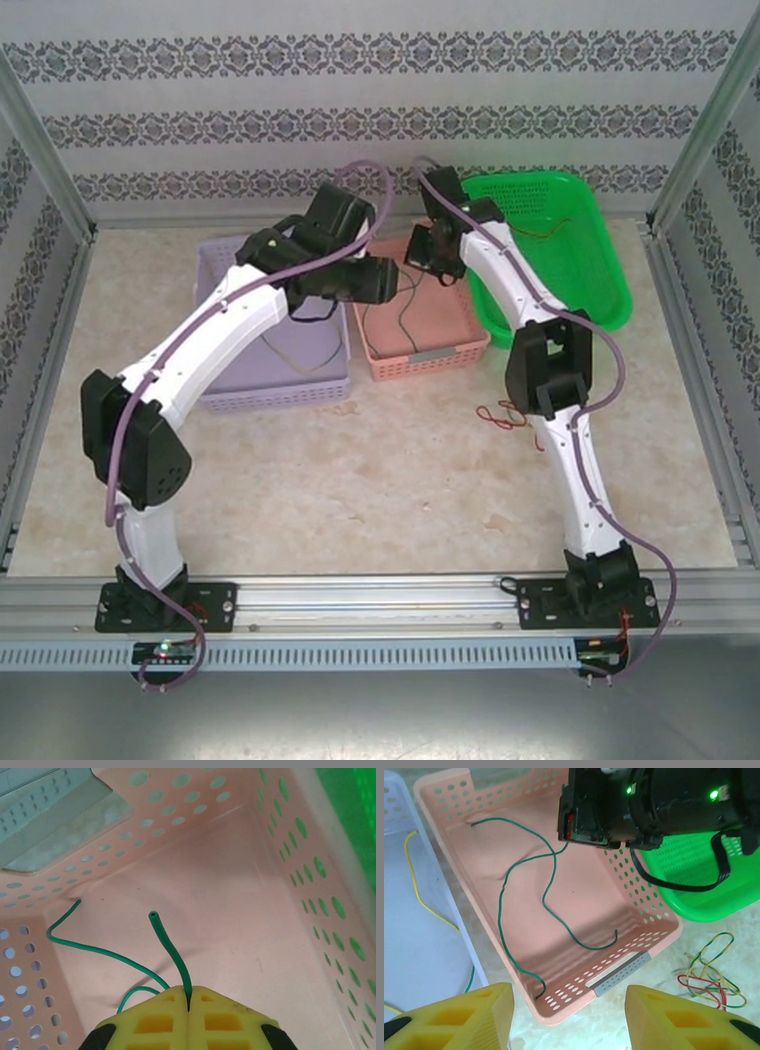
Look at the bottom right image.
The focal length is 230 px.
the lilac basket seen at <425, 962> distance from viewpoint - 28.2 centimetres
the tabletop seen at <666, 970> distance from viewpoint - 36.1 centimetres
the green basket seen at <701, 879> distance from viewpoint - 40.9 centimetres
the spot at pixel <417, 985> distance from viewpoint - 27.5 centimetres
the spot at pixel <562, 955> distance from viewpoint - 32.4 centimetres
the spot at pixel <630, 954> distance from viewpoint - 30.0 centimetres
